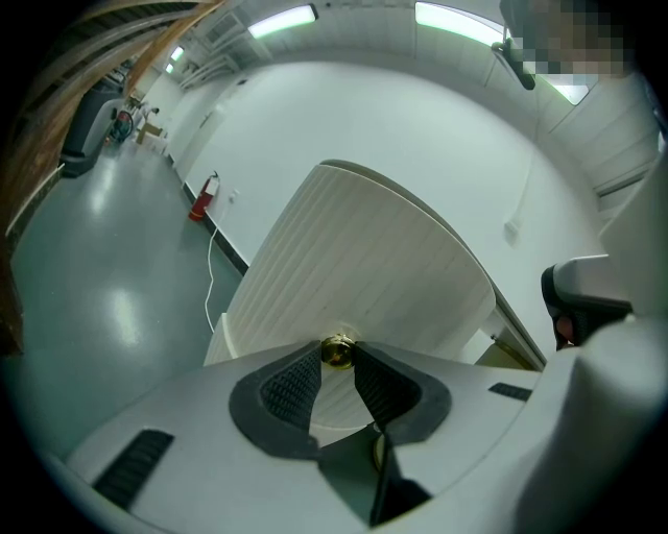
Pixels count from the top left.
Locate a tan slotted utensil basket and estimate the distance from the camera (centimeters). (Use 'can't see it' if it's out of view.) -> can't see it
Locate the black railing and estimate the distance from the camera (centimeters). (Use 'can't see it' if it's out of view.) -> can't see it
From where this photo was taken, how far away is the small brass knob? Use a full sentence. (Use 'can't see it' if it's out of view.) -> From the viewpoint of this photo, the small brass knob is 9 cm away.
